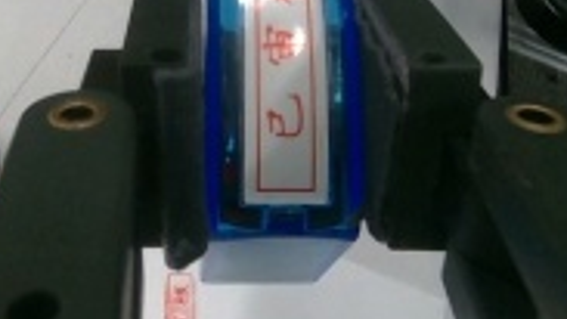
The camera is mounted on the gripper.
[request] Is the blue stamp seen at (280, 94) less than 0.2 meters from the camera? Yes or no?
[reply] yes
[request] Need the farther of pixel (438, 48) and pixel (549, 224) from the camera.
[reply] Pixel (438, 48) is further.
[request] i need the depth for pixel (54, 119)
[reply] Roughly 0.076 meters from the viewpoint.
